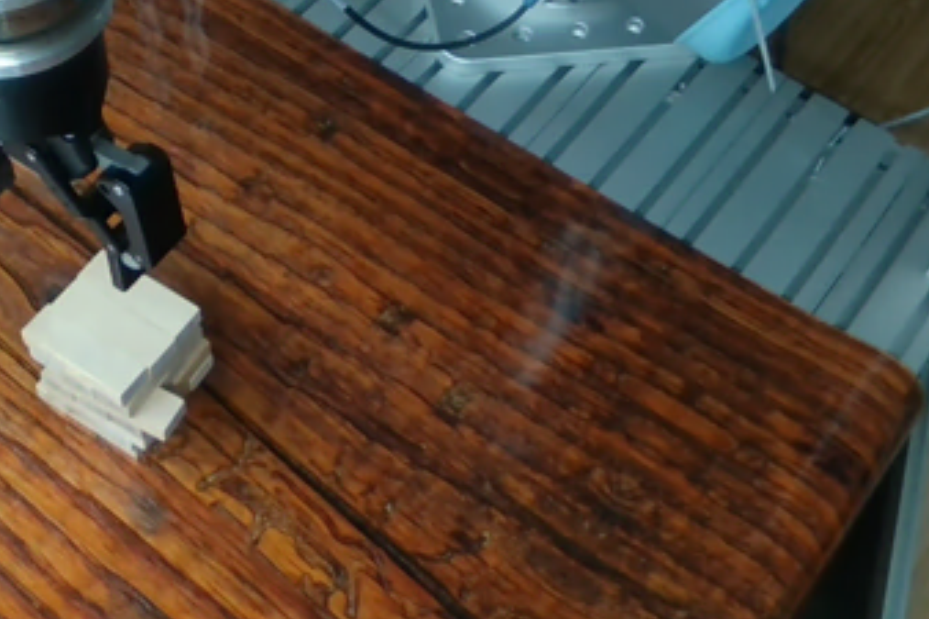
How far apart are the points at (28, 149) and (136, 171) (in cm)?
5.3
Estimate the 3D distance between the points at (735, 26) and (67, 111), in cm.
52.9
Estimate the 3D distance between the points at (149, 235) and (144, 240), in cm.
1.6
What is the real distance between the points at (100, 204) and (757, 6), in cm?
50.8
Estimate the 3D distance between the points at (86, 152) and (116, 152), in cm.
1.4
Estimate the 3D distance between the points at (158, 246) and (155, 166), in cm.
4.6
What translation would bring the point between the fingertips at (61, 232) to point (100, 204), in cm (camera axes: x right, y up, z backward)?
3.0, 0.6, 6.9
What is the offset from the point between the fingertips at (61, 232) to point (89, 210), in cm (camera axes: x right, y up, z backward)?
2.6, 0.3, 7.2
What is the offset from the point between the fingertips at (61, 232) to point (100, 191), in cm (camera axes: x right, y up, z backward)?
3.1, 1.2, 7.0
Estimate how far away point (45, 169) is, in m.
0.56
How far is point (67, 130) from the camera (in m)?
0.53
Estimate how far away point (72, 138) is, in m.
0.54
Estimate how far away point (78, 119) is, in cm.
53.4
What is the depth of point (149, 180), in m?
0.55
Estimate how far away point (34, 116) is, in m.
0.52
